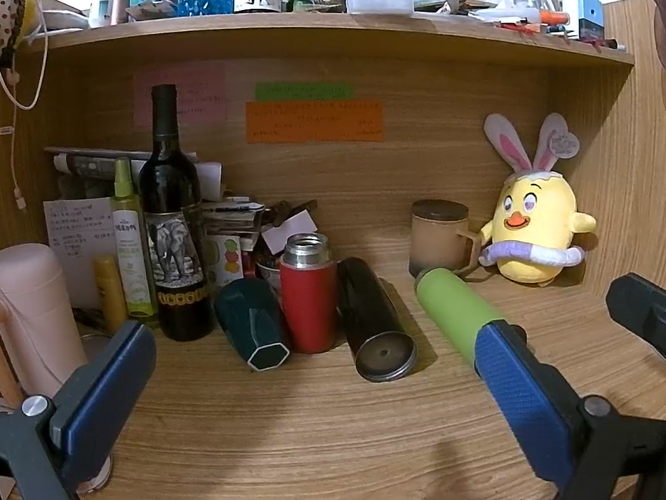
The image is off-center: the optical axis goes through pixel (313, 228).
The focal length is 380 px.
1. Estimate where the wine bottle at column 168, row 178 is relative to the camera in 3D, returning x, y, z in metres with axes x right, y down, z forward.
(-0.158, -0.038, 0.387)
